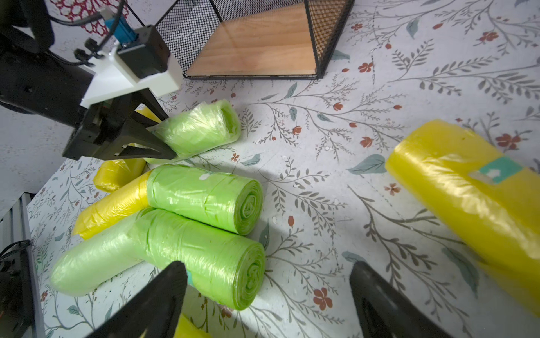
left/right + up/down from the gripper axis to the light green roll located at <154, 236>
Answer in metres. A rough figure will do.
0.11 metres to the left, 0.05 metres down
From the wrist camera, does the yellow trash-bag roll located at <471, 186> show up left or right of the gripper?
right
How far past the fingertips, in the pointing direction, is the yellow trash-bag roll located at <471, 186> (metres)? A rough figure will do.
~0.03 metres
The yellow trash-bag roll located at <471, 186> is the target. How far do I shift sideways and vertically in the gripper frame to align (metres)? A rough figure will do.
0.12 metres to the right, 0.03 metres up
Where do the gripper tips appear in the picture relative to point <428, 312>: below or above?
above
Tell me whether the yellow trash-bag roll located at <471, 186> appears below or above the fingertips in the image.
above
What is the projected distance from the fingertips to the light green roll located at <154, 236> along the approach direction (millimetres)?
~70 millimetres
